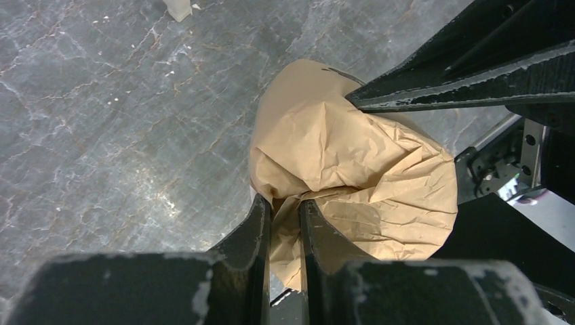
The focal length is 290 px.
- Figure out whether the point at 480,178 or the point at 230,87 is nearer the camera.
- the point at 230,87
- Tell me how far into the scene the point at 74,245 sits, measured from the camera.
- 293 mm
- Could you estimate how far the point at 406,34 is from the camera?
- 380 mm
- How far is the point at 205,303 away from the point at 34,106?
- 337 mm
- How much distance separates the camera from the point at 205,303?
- 34 mm
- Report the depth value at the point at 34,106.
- 270 mm
